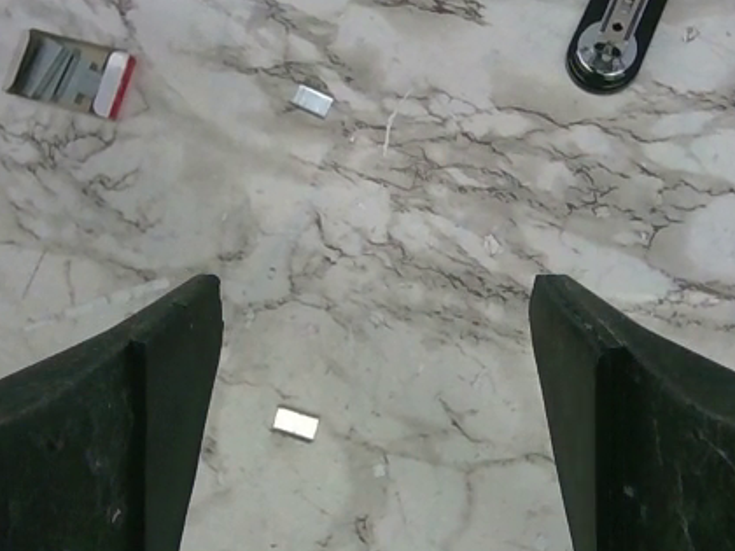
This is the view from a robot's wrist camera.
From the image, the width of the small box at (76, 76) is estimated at 3.9 cm.
